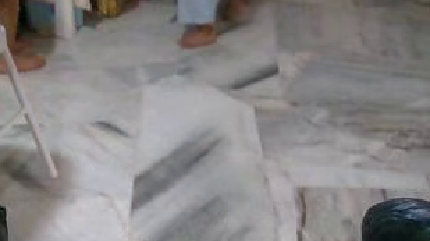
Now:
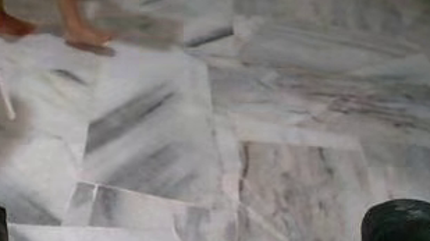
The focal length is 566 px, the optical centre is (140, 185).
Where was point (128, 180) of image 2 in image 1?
[178, 237]
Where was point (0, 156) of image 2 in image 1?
[44, 218]
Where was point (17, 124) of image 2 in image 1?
[60, 183]
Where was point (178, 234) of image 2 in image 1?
out of view
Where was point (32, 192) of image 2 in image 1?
out of view
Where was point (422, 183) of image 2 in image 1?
out of view
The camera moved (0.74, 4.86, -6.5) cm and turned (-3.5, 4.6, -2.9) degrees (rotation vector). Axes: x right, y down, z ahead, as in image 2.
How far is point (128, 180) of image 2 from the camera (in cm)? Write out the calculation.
Match in image 1: (178, 237)
Lens distortion: small
With the camera's turn undone = (178, 237) rotated by (3.5, -4.6, 2.9) degrees = (131, 203)
Disparity in y = 203 - 180 = 23 px
Pixels from centre = 203 - 185 = 18 px
Depth = (focal length * move down - pixels from centre * move ahead) / disparity = (566 * 4.86 - 18 * (-6.5)) / 23 = (2750.76 - (-117)) / 23 = 2867.76 / 23 = 124.7 cm
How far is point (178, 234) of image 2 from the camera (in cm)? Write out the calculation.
Match in image 1: out of view, so can't triangulate
Estimated depth ~ 116.8 cm
